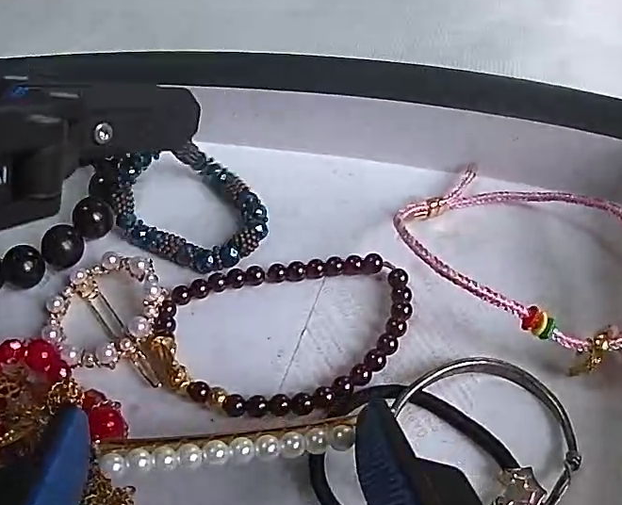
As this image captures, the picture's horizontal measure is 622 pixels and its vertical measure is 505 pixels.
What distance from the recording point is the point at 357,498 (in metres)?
0.13

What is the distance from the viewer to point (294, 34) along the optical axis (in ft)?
0.95

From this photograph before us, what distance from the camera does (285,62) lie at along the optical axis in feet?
0.63

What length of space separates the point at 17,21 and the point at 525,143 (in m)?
0.35

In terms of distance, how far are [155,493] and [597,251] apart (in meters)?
0.15

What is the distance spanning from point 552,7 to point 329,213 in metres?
0.22

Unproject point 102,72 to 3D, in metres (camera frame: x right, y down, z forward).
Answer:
(-0.081, -0.073, 0.213)

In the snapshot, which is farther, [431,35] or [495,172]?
[431,35]

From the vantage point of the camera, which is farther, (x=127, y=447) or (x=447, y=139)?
(x=447, y=139)

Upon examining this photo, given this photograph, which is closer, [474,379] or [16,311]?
[474,379]

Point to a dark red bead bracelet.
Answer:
(310, 336)

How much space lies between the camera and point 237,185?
0.652 feet

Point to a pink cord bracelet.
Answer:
(536,261)

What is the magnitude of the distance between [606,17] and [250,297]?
275mm

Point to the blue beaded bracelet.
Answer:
[216,223]

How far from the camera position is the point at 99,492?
0.13 m

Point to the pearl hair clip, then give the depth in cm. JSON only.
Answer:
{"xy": [225, 449], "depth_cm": 13.0}

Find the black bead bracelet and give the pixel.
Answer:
(8, 261)

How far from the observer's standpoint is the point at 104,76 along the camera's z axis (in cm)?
21.4

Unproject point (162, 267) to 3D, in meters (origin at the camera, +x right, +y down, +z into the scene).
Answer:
(-0.047, 0.005, 0.182)

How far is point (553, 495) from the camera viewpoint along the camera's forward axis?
121mm

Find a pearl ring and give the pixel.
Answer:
(103, 308)

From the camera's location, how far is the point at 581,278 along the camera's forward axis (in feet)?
0.55
